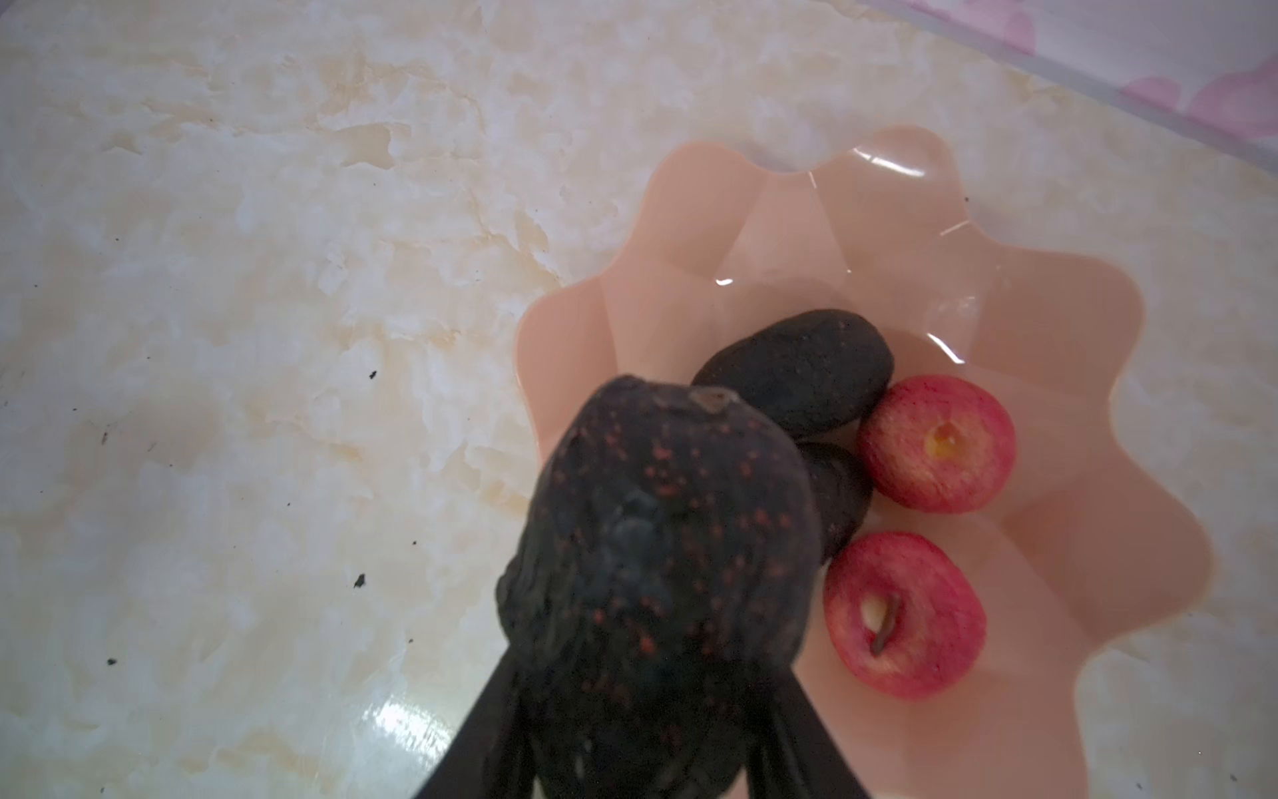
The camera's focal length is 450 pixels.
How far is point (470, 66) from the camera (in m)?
0.275
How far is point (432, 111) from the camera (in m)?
0.269
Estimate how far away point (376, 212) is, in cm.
25.7
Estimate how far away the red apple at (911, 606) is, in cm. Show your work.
Actual span ≈ 5.2 cm
Edges: (840, 656), (960, 572)
Apparent span = √((960 - 840)² + (656 - 572)²) = 146 px
Depth = focal length × actual span / apparent span = 450 × 5.2 / 146 = 16.0 cm
